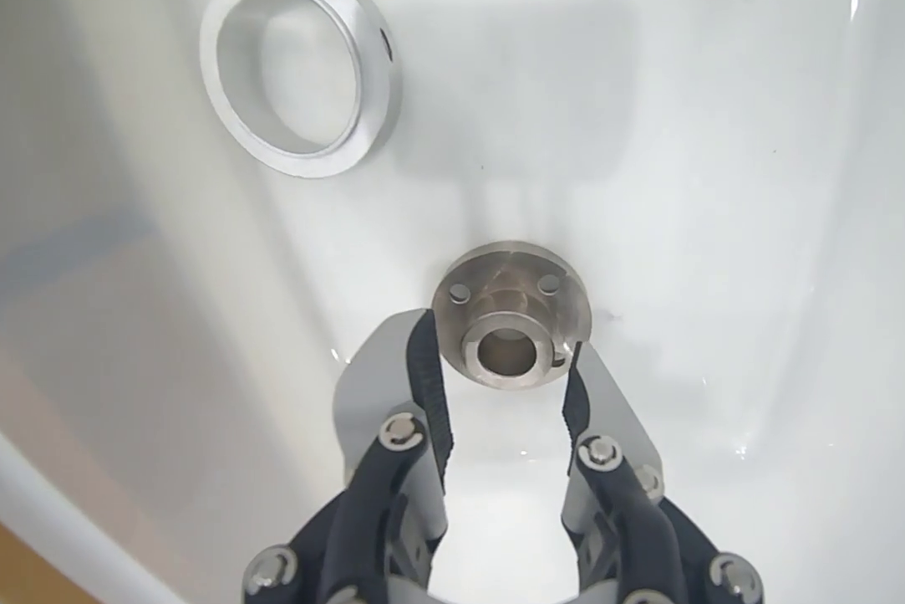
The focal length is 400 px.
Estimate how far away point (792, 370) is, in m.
0.150
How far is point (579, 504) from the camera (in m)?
0.080
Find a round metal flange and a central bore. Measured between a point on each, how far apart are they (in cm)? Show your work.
Round metal flange: at (512, 313), depth ≈ 12.7 cm
Central bore: at (509, 353), depth ≈ 12.4 cm
Gap in the image plane ≈ 1.3 cm
Depth gap = 12.7 − 12.4 = 0.3 cm
Straight-line distance = √(gap in the image plane² + depth gap²) = √(1.3² + 0.3²) = 1.3 cm
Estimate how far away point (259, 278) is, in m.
0.147
